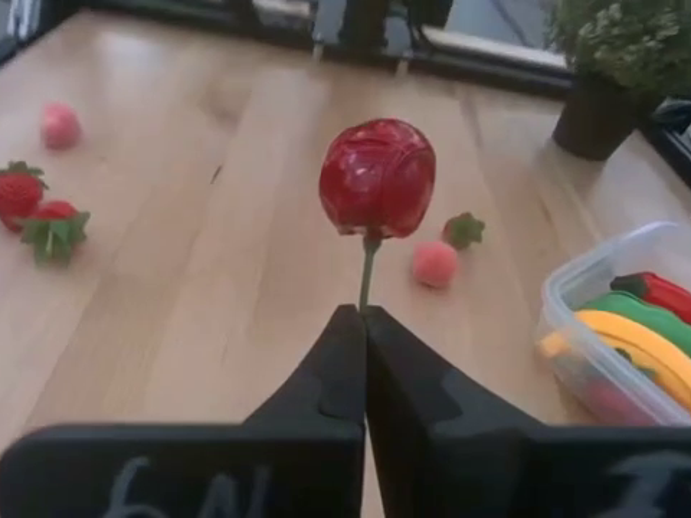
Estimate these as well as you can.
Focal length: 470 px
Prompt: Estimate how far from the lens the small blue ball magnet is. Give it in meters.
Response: Not in this picture

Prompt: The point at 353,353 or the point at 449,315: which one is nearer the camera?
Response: The point at 353,353

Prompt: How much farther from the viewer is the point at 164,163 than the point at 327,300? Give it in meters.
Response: 0.068 meters

